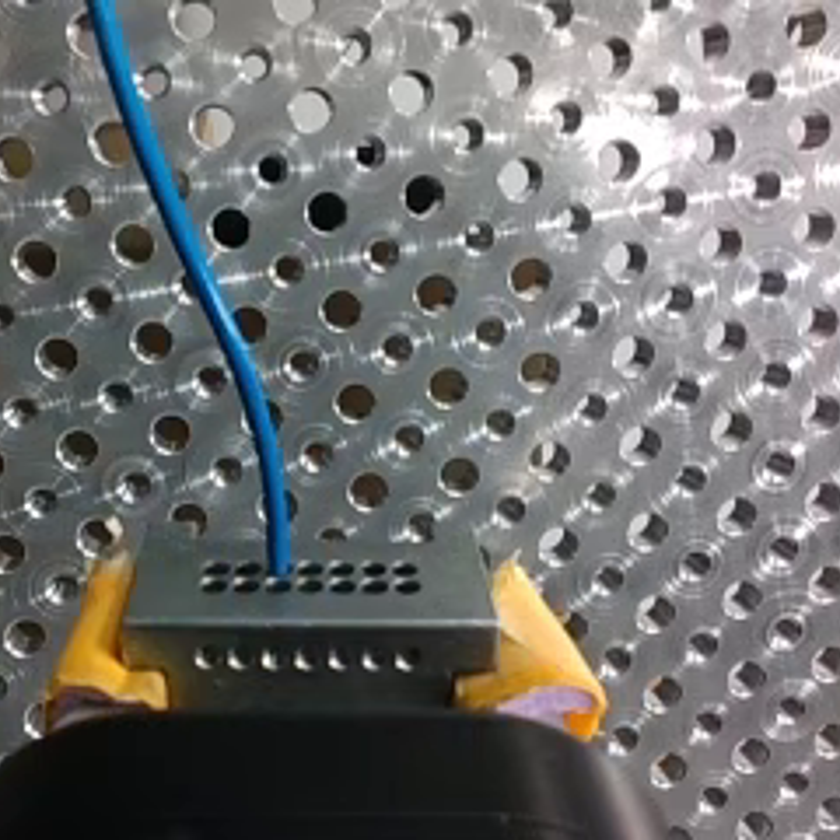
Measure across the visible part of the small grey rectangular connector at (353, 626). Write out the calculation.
Actual size ≈ 4.3 cm
Edge pixels: (127, 618), (495, 632)
Size in pixels = √((495 - 127)² + (632 - 618)²) = 368 px
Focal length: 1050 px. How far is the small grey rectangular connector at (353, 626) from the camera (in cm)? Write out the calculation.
Depth = focal length × actual size / size in pixels = 1050 × 4.3 / 368 = 12.3 cm
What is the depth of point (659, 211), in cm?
21.9
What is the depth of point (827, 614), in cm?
24.3
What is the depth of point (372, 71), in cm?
20.9
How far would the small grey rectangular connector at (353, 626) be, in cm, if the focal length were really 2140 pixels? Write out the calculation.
Depth = focal length × actual size / size in pixels = 2140 × 4.3 / 368 = 25.0 cm
